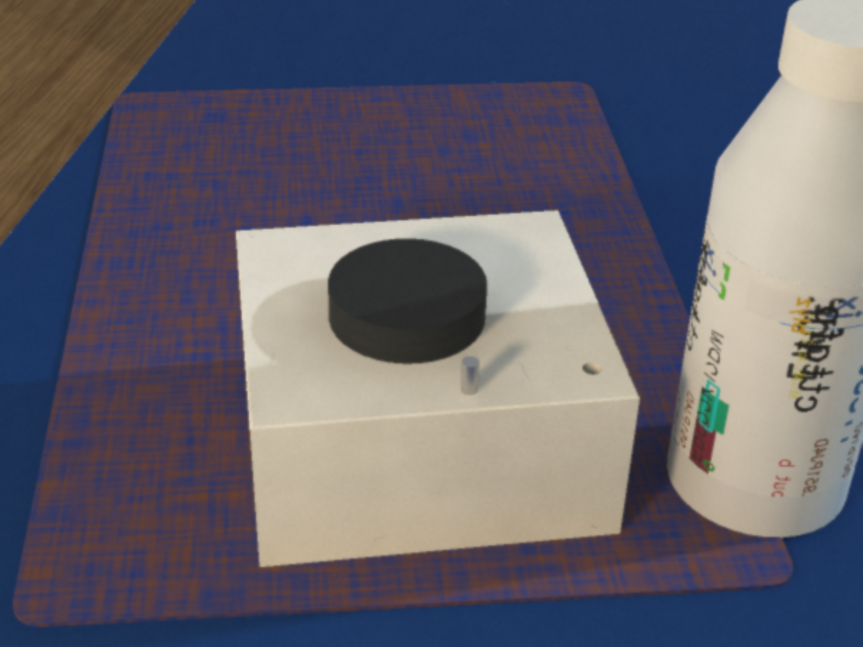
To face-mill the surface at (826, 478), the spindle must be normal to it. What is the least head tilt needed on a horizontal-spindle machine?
about 0°

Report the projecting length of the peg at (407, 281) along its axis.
about 11mm

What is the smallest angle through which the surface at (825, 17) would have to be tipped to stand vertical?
about 90°

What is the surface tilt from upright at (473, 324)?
about 0°

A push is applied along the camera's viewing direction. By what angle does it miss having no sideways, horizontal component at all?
about 54°

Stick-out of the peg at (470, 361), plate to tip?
about 9mm

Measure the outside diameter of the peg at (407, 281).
about 43mm

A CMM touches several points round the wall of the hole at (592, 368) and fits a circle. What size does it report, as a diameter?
about 5mm

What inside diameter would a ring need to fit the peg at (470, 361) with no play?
about 4mm

